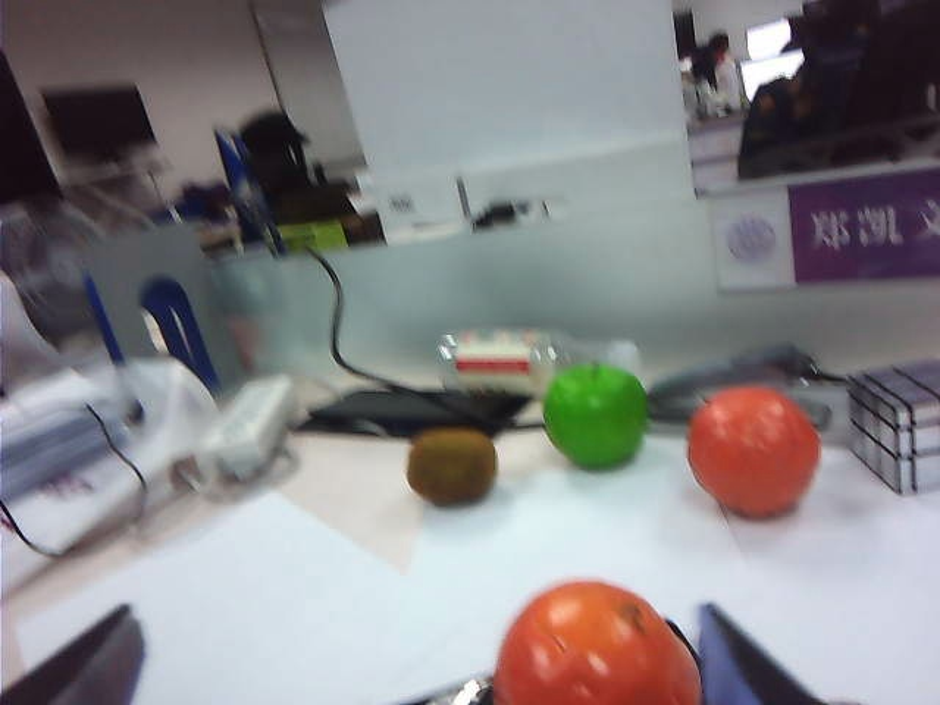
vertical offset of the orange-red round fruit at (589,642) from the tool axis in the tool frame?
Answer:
down 13.7cm
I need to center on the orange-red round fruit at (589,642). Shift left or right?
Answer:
right
